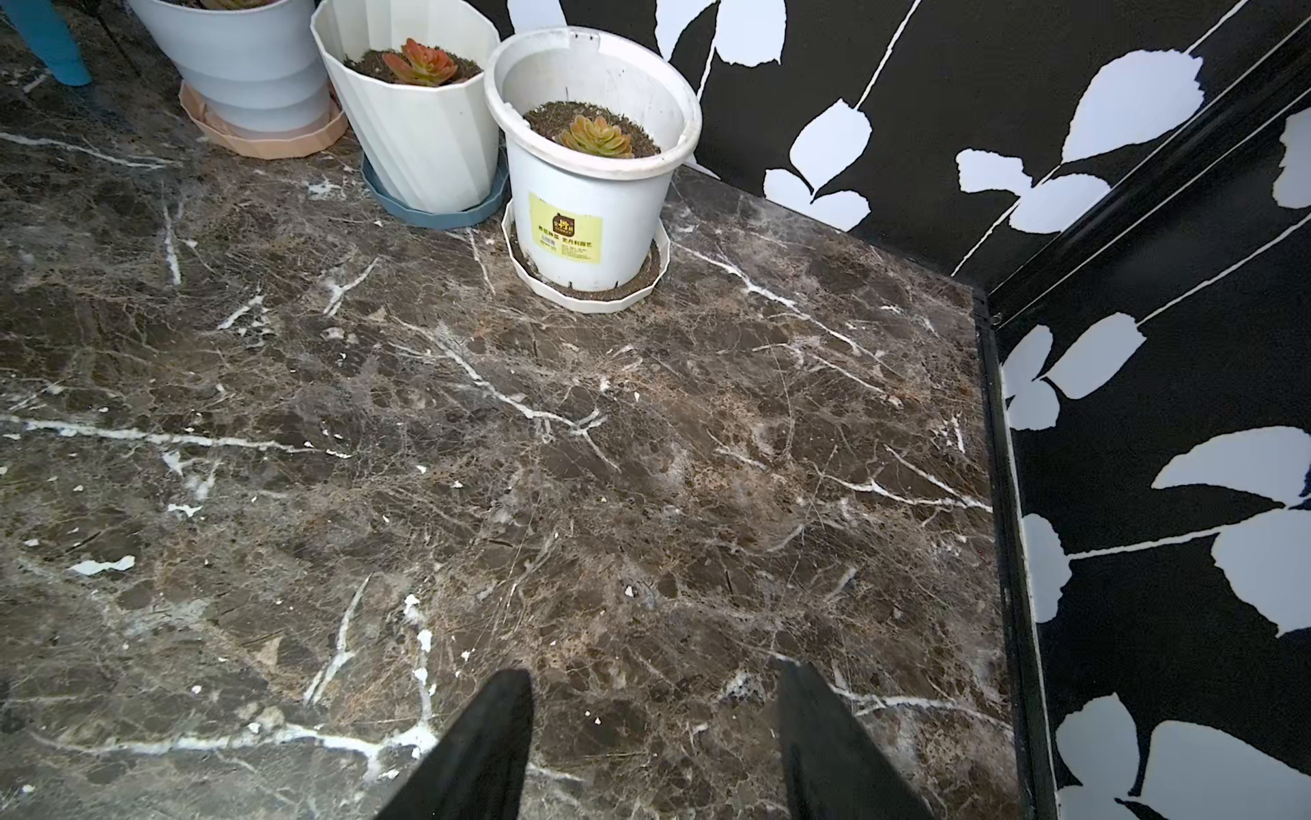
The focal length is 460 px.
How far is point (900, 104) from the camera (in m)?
0.493
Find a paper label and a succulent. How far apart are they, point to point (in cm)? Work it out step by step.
Paper label: at (567, 231), depth ≈ 38.5 cm
Succulent: at (594, 138), depth ≈ 37.6 cm
Difference across the image ≈ 7.2 cm
Depth difference = 38.5 - 37.6 = 0.9 cm
Straight-line distance = sqrt(difference across the image^2 + depth difference^2) = sqrt(7.2^2 + 0.9^2) = 7.3 cm
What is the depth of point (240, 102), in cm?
39.3
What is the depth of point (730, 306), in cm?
48.9
